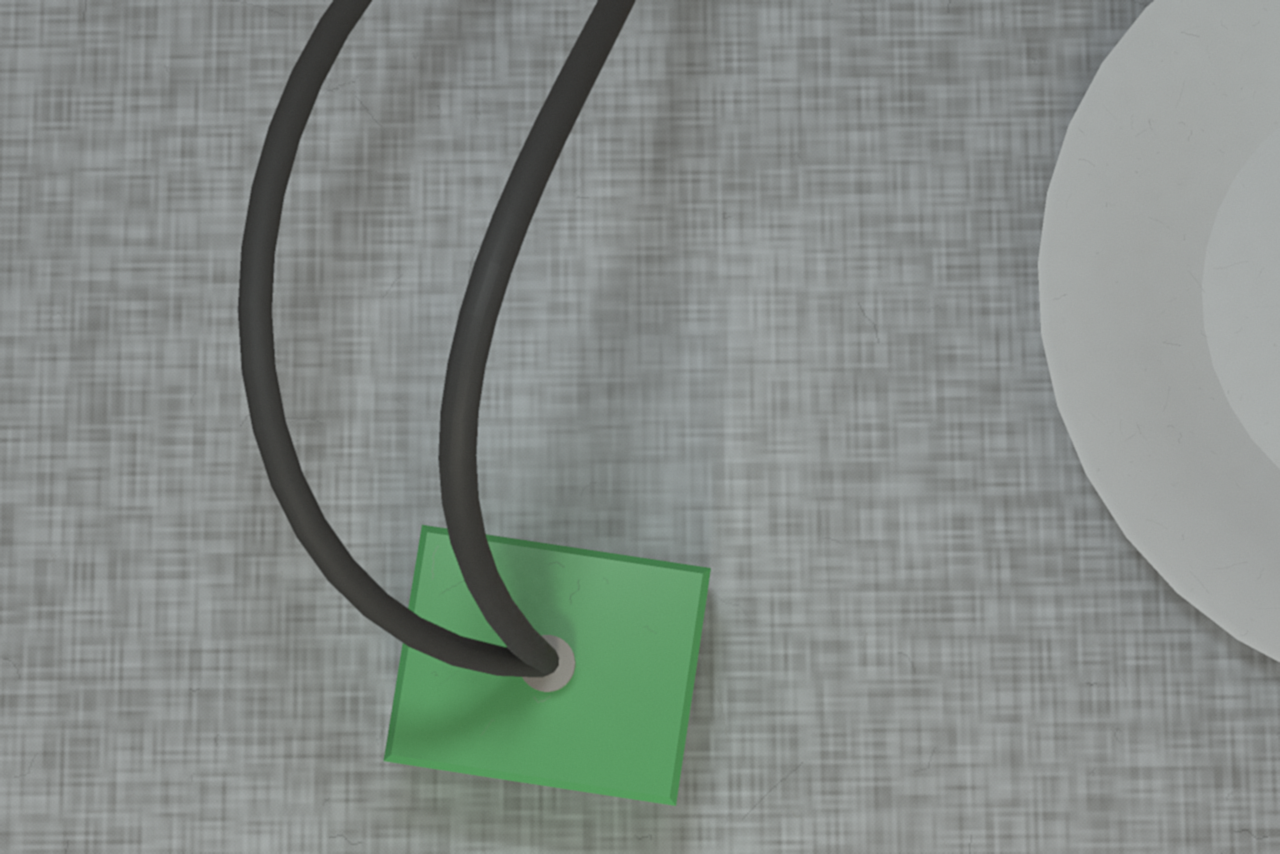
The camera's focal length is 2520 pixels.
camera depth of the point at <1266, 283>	72.8 cm
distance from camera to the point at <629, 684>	66.2 cm
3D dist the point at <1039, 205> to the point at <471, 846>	24.8 cm
